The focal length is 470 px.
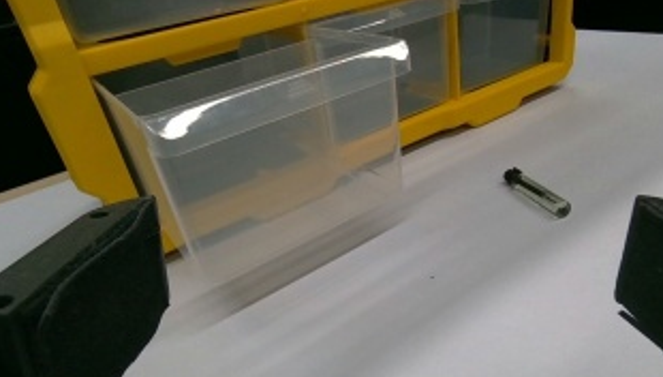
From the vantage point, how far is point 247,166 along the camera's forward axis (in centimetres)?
19.2

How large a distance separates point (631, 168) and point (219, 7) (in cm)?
26.0

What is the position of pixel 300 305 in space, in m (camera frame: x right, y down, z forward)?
(-0.014, 0.055, 0.218)

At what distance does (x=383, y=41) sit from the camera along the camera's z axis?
0.709ft

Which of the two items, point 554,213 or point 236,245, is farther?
point 554,213

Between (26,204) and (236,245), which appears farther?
(26,204)

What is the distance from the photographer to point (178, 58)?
24.8 cm

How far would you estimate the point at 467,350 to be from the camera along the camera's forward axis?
17.6cm

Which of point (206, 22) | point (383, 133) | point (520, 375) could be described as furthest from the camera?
point (206, 22)

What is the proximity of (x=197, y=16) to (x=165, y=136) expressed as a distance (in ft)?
0.37

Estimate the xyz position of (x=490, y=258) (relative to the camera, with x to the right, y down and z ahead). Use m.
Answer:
(0.079, 0.034, 0.224)

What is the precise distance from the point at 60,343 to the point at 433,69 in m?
0.32

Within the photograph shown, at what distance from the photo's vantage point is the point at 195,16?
24.7 centimetres

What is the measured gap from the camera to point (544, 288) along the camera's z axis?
19.9cm

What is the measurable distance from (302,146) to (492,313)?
0.11m

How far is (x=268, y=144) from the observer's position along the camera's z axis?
19.4 centimetres

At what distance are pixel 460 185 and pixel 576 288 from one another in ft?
0.36

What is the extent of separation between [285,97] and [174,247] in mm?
130

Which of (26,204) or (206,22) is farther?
(26,204)

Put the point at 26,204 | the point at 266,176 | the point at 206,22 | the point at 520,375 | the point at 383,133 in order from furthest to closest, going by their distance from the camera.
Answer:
the point at 26,204, the point at 206,22, the point at 383,133, the point at 266,176, the point at 520,375

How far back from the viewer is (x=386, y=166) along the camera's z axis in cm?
23.7

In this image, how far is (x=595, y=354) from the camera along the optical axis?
164mm

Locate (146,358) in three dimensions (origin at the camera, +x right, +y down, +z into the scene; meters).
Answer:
(-0.080, 0.074, 0.203)
